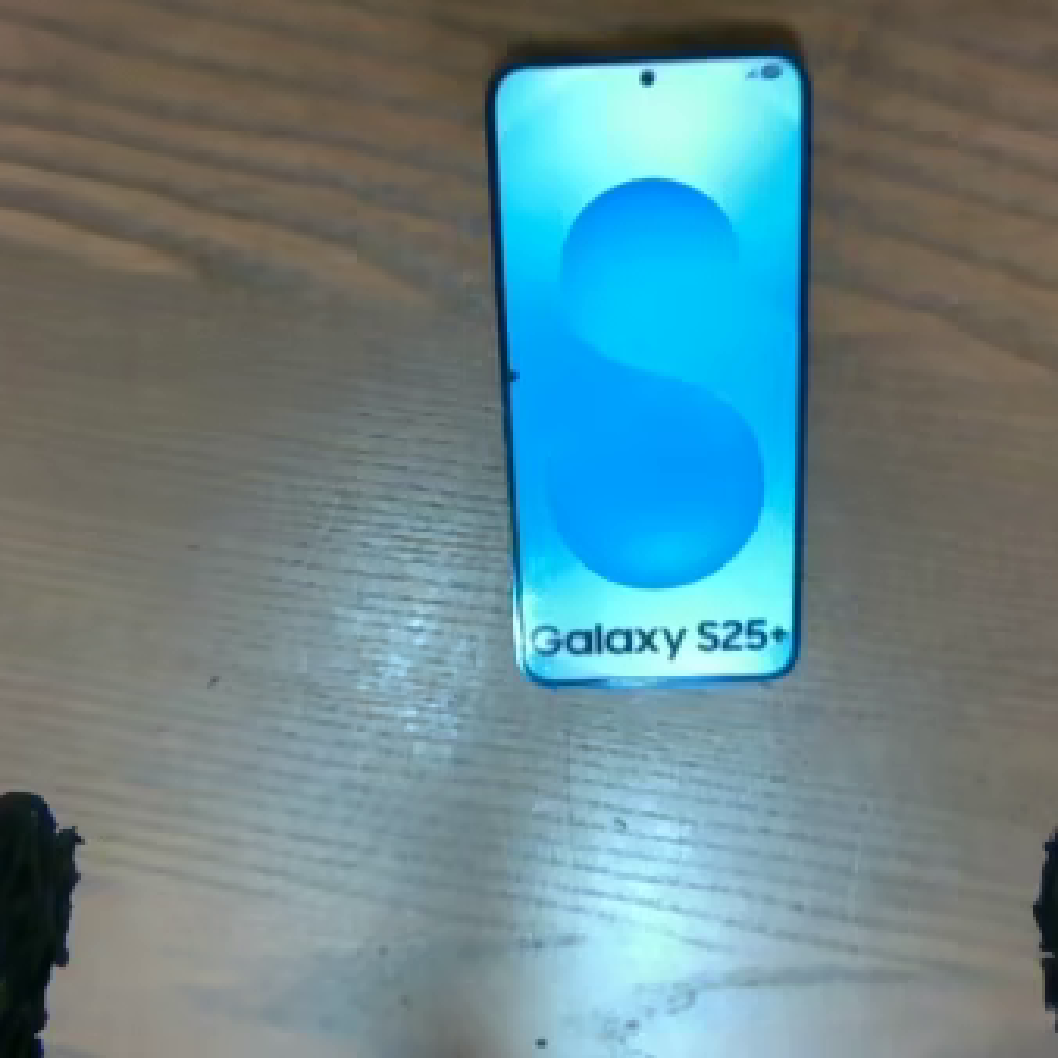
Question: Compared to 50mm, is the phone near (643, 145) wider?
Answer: Yes.

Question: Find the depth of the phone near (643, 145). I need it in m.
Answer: The phone near (643, 145) sits 0.239m from the camera.

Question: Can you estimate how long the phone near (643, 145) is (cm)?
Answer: The actual length of the phone near (643, 145) is close to 15.7cm.

